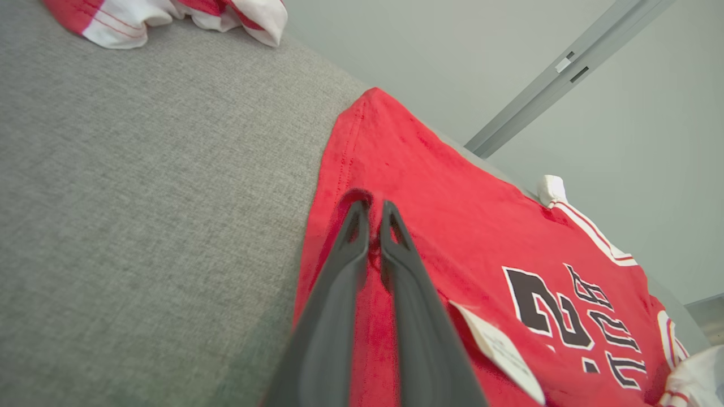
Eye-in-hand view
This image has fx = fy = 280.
Estimate the camera's range to the spot at pixel (636, 101). [cm] Just the number.
Answer: 51.0
Estimate the camera's range to the spot at pixel (513, 252). [cm] Just the number.
Answer: 20.8
Estimate the camera's range to the spot at pixel (294, 81). [cm] Just the number.
Answer: 20.6
Estimate the camera's range to the spot at pixel (246, 176). [cm] Just the number.
Answer: 13.4
Estimate the camera's range to the spot at pixel (339, 120). [cm] Just the number.
Answer: 19.8
Estimate the camera's range to the spot at pixel (436, 193). [cm] Just the number.
Answer: 20.2
